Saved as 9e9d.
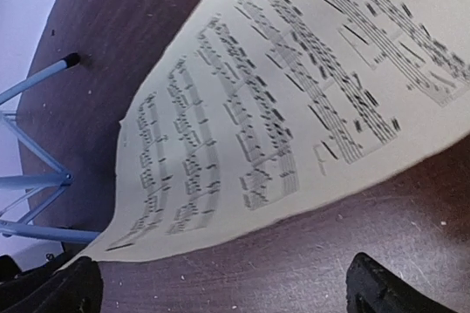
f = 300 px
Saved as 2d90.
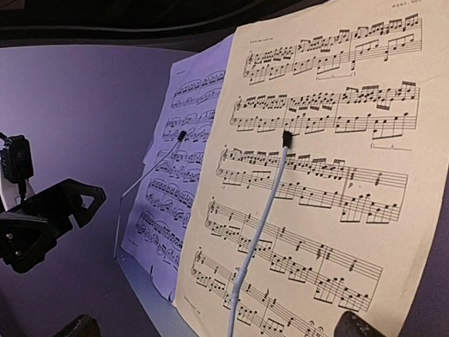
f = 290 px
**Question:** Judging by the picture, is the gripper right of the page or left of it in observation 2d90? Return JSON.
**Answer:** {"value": "left"}

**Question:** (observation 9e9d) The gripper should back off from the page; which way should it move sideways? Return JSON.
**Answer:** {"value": "left"}

